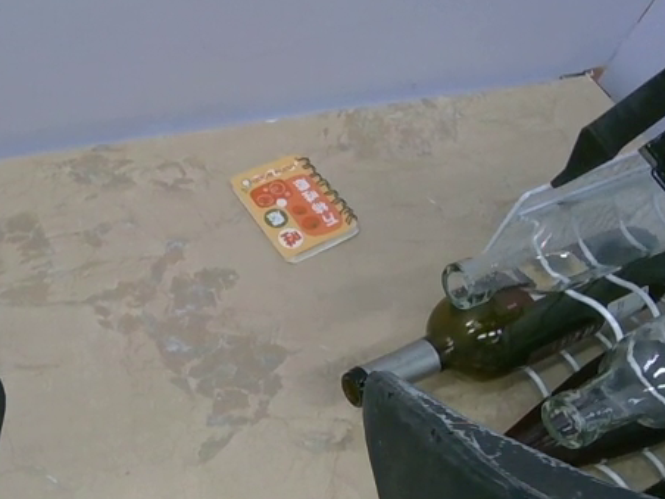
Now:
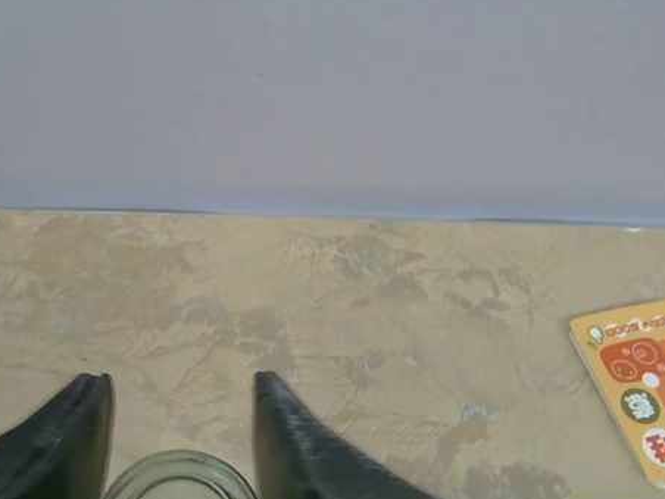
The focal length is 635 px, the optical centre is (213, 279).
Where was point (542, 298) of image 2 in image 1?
[214, 171]
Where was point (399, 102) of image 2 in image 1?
[75, 51]
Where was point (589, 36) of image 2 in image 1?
out of view
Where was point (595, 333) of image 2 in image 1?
[245, 183]
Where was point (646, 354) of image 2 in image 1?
[278, 188]
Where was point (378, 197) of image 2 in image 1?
[93, 128]
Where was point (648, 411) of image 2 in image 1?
[280, 220]
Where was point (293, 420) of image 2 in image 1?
on the gripper
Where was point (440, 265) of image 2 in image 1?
[144, 164]
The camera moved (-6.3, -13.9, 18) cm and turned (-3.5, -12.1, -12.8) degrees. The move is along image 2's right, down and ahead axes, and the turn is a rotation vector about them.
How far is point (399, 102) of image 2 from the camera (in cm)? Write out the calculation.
Same point in image 1: (75, 51)
Lens distortion: small
Without the rotation = (75, 51) rotated by (3.5, 12.1, 12.8) degrees = (267, 0)
Shift in x = 267 − 399 = -132 px
Pixels from centre = 267 − 213 = 54 px
Depth = (focal length × move right − pixels from centre × move ahead) ÷ shift = (635 × (-6.3) − 54 × 18) ÷ (-132) = (-4000.5 − 972) ÷ (-132) = -4972.5 ÷ (-132) = 37.7 cm
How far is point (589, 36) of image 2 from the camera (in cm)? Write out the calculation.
Same point in image 1: out of view, so can't triangulate
Estimated depth ≈ 32.4 cm
